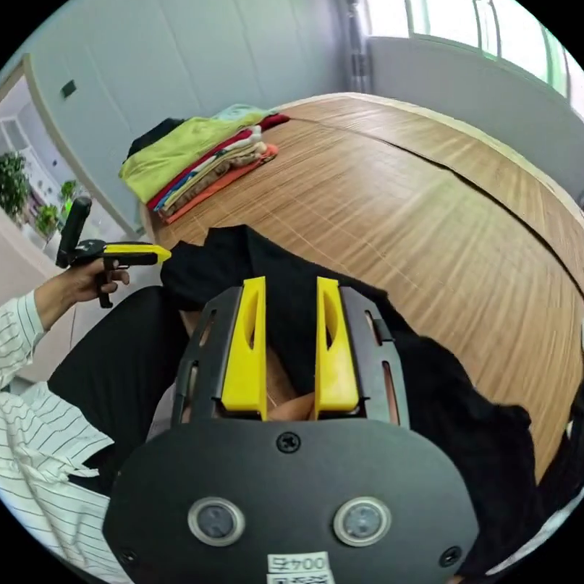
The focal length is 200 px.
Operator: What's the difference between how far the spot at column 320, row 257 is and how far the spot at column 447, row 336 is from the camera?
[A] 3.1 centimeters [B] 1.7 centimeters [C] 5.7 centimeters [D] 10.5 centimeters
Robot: [D]
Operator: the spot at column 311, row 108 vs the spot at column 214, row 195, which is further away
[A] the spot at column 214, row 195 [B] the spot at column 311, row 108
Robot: [B]
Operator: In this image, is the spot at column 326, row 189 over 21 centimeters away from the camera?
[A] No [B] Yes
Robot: [B]
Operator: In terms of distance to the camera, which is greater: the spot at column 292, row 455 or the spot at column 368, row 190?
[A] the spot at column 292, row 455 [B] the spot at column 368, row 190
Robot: [B]
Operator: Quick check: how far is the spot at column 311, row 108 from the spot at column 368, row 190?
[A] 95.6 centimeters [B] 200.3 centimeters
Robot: [A]
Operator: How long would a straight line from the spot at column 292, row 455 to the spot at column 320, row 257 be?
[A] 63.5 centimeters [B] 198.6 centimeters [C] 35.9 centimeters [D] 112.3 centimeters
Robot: [C]
